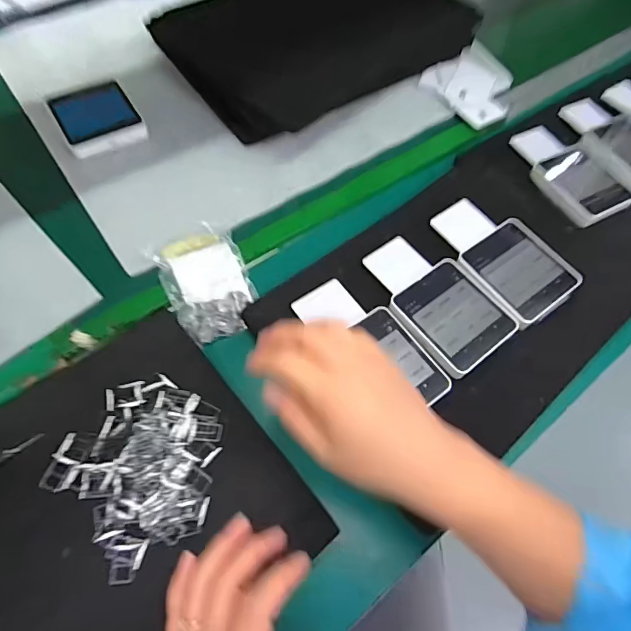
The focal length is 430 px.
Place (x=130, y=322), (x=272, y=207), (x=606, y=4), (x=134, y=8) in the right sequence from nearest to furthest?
1. (x=130, y=322)
2. (x=272, y=207)
3. (x=134, y=8)
4. (x=606, y=4)

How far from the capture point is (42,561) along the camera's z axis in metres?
0.315

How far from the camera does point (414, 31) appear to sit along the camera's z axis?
513 mm

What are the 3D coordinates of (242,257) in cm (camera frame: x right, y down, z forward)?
(-7.1, -5.9, 43.7)

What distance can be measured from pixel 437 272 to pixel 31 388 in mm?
375

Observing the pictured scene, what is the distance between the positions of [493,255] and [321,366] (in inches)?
10.23

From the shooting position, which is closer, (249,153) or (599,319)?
(599,319)

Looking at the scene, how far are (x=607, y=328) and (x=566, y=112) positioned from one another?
0.323 meters

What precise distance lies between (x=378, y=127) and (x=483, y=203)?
157mm

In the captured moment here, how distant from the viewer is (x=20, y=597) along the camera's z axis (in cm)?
30.5

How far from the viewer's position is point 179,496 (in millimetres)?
336

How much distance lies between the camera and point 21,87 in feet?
1.697

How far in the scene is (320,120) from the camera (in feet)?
1.689

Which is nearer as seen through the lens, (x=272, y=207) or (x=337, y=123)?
(x=272, y=207)

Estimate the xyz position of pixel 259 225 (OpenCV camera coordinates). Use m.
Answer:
(-0.056, -0.096, 0.454)

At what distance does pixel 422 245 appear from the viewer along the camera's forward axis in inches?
17.53

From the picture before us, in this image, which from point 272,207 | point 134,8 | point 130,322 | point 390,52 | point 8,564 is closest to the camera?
point 8,564

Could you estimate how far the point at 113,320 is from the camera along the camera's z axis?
1.321 feet

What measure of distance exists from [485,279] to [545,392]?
12.0 cm

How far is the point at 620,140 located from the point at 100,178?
624 millimetres

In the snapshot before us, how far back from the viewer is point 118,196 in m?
0.455

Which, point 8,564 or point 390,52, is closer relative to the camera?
point 8,564

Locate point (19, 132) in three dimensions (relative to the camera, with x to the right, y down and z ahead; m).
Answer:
(-0.327, -0.206, 0.492)
